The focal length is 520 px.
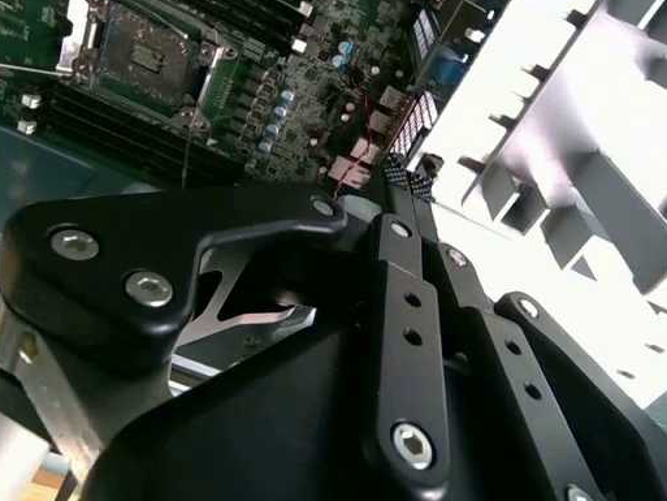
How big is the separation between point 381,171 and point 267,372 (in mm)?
100

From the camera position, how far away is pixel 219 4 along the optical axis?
31.3 cm

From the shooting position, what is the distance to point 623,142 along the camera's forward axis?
357mm

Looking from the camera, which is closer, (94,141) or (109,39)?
(109,39)

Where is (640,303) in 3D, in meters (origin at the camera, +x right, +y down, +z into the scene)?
(0.272, 0.047, 0.445)

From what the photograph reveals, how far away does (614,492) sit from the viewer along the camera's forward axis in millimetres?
85

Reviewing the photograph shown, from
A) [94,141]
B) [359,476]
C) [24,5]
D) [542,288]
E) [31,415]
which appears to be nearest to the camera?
[359,476]

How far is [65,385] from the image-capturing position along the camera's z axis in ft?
0.23

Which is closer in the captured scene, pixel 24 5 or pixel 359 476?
pixel 359 476

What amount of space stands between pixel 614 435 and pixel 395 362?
0.04 meters

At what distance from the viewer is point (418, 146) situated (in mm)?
204

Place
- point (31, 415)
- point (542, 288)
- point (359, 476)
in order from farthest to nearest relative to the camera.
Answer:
point (542, 288)
point (31, 415)
point (359, 476)

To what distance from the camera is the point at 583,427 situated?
0.314 ft

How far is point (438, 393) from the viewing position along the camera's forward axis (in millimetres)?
75

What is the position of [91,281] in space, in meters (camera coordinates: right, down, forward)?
(-0.032, 0.004, 0.071)

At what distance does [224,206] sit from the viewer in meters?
0.10

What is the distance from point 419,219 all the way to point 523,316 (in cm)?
3.9

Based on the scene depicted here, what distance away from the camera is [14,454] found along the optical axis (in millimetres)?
421

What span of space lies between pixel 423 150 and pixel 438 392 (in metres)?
0.14

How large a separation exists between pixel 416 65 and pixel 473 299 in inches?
6.59

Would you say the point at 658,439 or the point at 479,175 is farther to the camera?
the point at 479,175

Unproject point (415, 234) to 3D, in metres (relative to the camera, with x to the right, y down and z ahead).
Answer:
(0.020, -0.004, 0.123)

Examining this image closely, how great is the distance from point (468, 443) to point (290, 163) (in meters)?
0.31
